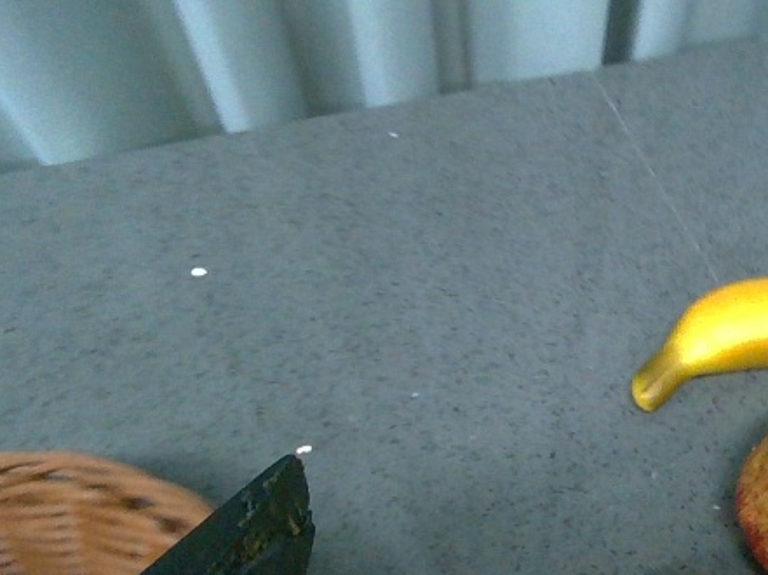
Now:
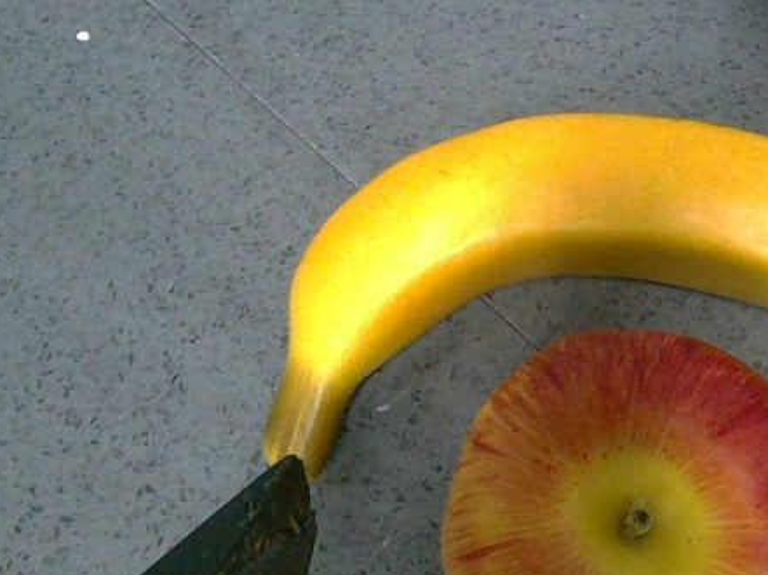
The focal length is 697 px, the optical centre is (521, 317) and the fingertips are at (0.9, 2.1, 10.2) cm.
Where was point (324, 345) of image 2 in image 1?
[692, 346]
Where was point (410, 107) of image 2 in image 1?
[760, 253]
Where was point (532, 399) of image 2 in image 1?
out of view
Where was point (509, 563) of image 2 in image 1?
out of view
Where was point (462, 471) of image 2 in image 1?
out of view
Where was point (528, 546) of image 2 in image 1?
out of view
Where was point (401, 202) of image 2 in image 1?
out of view
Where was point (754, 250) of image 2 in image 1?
out of view
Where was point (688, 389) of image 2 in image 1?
out of view
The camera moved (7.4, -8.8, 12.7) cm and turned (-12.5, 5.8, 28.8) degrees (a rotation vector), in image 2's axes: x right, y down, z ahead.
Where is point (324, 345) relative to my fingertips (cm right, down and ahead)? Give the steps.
Same point in image 1: (692, 346)
Lens distortion: small
Corrected for the turn = (692, 346) rotated by (12.5, -5.8, -28.8) degrees = (580, 130)
Disparity in x = 580 - 324 = 256 px
Pixels from centre = 580 - 521 = 59 px
Depth = (focal length · move right - pixels from centre · move ahead) / disparity = (697 · 7.4 - 59 · 12.7) / 256 = (5157.8 - 749.3) / 256 = 4408.5 / 256 = 17.2 cm
Right of the camera = (x - centre x) · depth / focal length = (324 - 521) · 17.2 / 697 = -4.9 cm
Down from the camera = (y - centre y) · depth / focal length = (345 - 317) · 17.2 / 697 = 0.7 cm
From the fingertips = (right, down, depth) - fingertips = (-4.9, 0.7, 17.2) - (0.9, 2.1, 10.2) = (-5.8, -1.4, 7.0) cm
Between the fingers? no
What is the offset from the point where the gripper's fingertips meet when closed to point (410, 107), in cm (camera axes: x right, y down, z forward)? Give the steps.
Same point in image 1: (760, 253)
Lens distortion: small
Corrected for the turn = (760, 253) rotated by (12.5, -5.8, -28.8) degrees = (598, 8)
Disparity in x = 598 - 410 = 188 px
Pixels from centre = 598 - 521 = 77 px
Depth = (focal length · move right - pixels from centre · move ahead) / disparity = (697 · 7.4 - 77 · 12.7) / 188 = (5157.8 - 977.9) / 188 = 4179.9 / 188 = 22.2 cm
Right of the camera = (x - centre x) · depth / focal length = (410 - 521) · 22.2 / 697 = -3.5 cm
Down from the camera = (y - centre y) · depth / focal length = (107 - 317) · 22.2 / 697 = -6.7 cm
From the fingertips = (right, down, depth) - fingertips = (-3.5, -6.7, 22.2) - (0.9, 2.1, 10.2) = (-4.4, -8.8, 12.0) cm
Between the fingers? no
